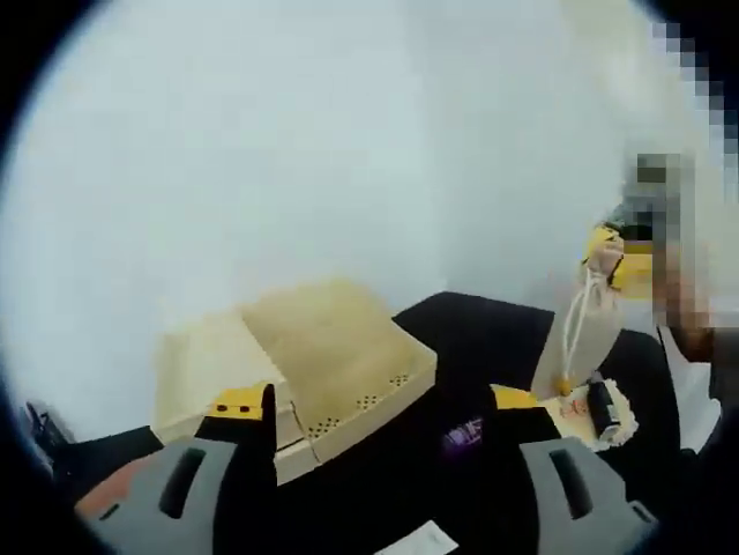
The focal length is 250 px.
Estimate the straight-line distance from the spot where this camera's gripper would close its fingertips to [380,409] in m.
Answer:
0.185

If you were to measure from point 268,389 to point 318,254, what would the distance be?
35.0 cm

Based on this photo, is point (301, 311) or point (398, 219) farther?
point (398, 219)

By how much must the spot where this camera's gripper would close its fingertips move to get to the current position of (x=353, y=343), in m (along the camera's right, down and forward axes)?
(-0.031, 0.053, 0.256)

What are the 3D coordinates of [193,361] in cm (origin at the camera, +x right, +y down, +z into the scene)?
(-21.0, 9.5, 21.4)

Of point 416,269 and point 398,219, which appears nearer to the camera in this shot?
point 398,219

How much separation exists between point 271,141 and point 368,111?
9.66 inches

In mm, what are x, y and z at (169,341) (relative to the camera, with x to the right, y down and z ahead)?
(-292, 89, 248)

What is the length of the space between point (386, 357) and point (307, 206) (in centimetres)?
28.7

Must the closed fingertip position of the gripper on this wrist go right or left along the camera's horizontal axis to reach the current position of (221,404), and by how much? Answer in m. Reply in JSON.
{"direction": "left", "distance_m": 0.062}

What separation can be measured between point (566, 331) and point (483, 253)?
1.861ft

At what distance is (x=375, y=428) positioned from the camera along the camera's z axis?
0.909 ft

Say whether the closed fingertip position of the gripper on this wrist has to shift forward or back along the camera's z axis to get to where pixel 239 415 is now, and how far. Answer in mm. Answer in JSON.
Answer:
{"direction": "back", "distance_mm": 51}

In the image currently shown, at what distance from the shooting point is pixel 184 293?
279mm

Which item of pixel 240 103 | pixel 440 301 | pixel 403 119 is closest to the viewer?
pixel 240 103

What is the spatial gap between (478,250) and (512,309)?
18.9cm

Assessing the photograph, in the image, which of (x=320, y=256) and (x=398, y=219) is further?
(x=398, y=219)

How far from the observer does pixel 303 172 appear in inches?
15.10

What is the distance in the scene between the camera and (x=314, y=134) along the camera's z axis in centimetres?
38.2

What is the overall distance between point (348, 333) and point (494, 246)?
1.512 feet

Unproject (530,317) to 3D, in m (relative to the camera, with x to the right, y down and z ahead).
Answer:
(0.378, 0.094, 0.503)

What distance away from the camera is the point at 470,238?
64.8cm

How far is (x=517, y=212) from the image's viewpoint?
0.526 m

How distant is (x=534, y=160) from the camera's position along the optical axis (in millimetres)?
448

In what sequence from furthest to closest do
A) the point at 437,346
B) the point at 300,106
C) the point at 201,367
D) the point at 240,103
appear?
1. the point at 437,346
2. the point at 300,106
3. the point at 240,103
4. the point at 201,367

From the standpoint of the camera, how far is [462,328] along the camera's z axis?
0.507m

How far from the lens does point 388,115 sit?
49.1 centimetres
